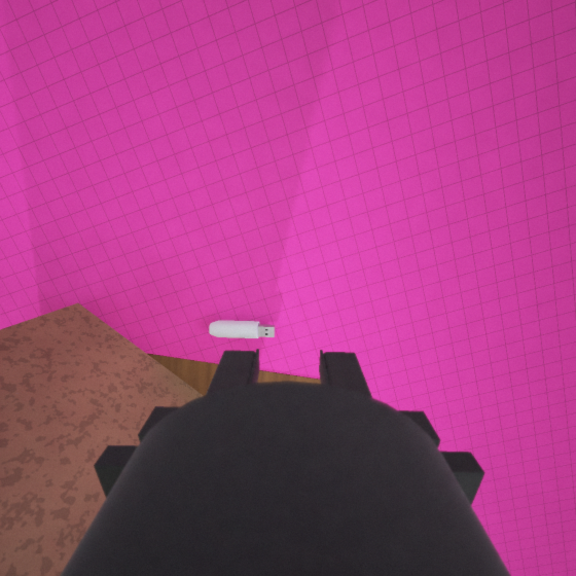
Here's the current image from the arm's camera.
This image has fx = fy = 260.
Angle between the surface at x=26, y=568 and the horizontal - 90 deg
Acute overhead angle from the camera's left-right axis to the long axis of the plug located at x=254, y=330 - 1 deg
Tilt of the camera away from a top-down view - 13 deg
